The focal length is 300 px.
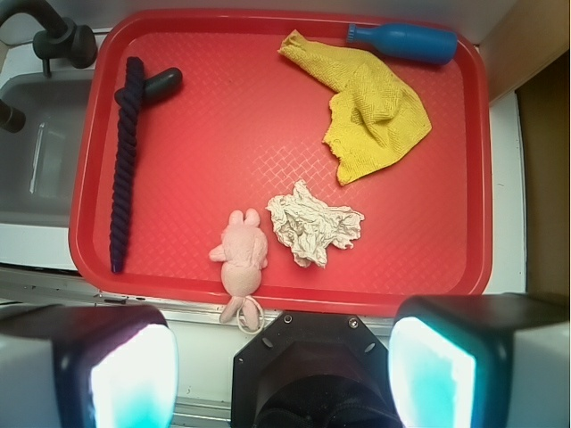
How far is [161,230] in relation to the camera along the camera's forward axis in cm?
29.9

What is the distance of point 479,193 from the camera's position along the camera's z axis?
27.7cm

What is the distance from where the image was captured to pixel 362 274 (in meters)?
0.283

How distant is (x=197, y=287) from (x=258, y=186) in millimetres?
115

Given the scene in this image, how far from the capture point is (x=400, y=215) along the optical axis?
0.943ft

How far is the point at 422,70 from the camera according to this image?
0.302m

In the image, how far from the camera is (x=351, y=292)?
0.282 m

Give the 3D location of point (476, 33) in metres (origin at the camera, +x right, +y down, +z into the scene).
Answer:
(0.228, -0.205, 0.298)

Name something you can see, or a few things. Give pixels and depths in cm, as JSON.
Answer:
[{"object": "pink plush toy", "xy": [243, 259], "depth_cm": 24.9}, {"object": "crumpled white paper", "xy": [313, 224], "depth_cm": 26.0}, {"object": "yellow cloth", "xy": [376, 111], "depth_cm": 28.4}, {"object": "red tray", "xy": [268, 134], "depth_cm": 30.3}, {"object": "blue bowling pin", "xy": [405, 39], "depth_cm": 28.9}]

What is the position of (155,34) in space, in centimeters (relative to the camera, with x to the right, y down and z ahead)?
(-13.2, -21.0, 32.2)

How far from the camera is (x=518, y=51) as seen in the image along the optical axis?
25.3cm

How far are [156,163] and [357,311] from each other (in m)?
0.248

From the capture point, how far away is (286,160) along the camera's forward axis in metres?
0.299

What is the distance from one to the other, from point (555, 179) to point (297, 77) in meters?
0.274

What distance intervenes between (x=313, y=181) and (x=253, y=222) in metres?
0.073
